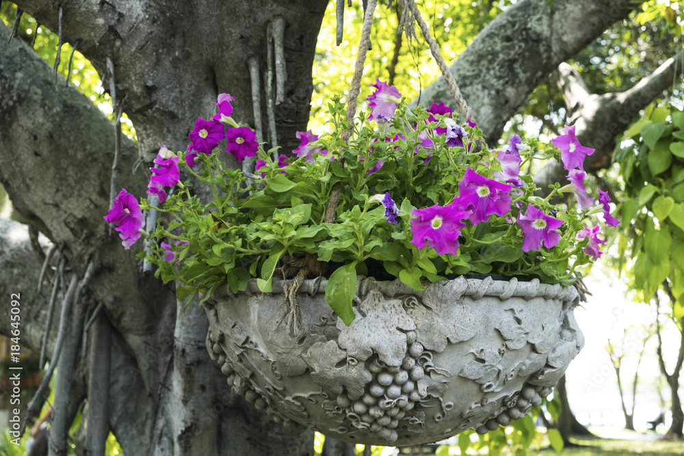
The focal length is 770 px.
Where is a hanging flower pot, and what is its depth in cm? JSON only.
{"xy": [382, 234], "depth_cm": 76.8}
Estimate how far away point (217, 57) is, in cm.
114.0
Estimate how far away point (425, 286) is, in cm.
77.2
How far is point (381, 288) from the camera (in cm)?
77.5
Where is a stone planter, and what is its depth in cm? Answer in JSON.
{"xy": [399, 357], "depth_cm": 76.2}
